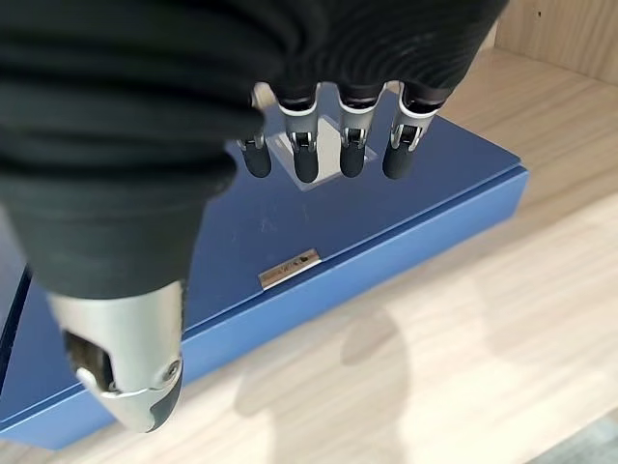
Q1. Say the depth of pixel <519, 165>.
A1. I'd estimate 22.1 cm.

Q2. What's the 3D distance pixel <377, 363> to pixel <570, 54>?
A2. They're about 38.9 cm apart.

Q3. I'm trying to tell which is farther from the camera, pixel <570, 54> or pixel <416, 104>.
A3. Pixel <570, 54>, I'd say.

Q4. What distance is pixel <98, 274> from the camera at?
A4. 5.7 cm from the camera.

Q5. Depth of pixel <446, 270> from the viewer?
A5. I'd estimate 23.0 cm.

